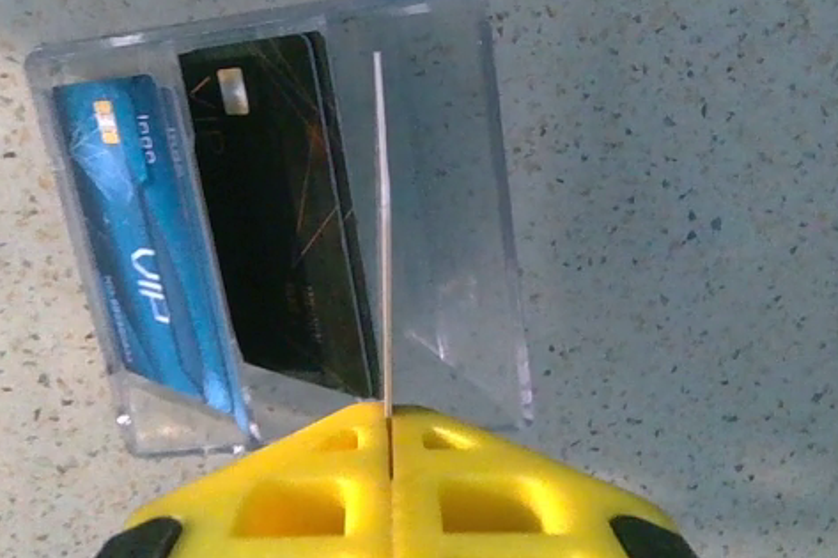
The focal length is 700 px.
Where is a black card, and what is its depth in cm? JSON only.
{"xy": [263, 105], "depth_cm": 15.7}
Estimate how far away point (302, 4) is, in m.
0.197
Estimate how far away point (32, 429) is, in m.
0.219
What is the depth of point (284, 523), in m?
0.072
